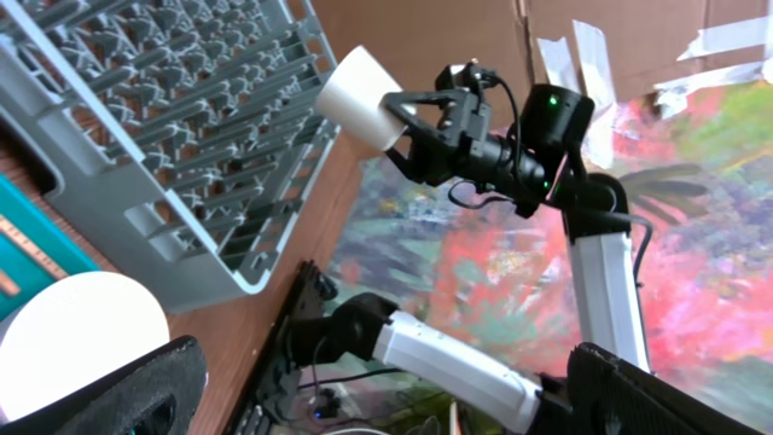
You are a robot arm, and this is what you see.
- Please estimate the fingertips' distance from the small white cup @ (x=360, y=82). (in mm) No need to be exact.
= 306
